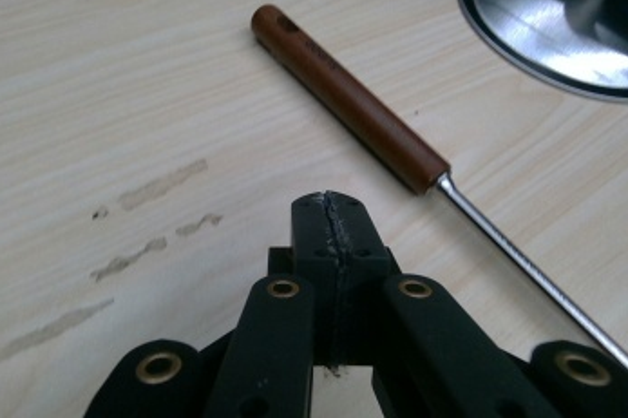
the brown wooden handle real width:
17 mm.
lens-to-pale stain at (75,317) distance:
137 mm.
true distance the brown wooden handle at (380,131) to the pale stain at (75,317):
139 mm.
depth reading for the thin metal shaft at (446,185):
163 mm.
